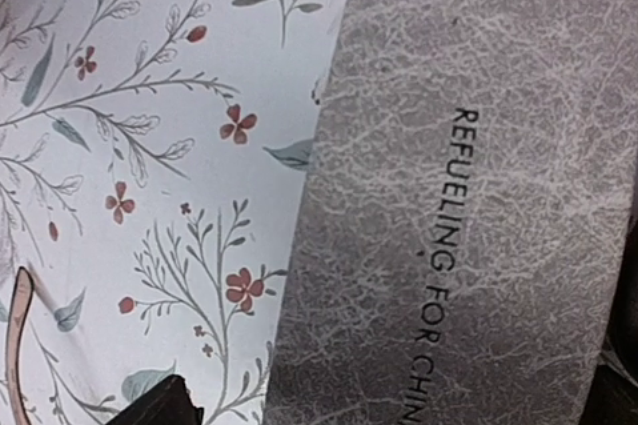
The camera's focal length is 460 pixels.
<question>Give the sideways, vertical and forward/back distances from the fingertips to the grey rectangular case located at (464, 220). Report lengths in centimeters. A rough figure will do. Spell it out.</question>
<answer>right one centimetre / up four centimetres / forward one centimetre</answer>
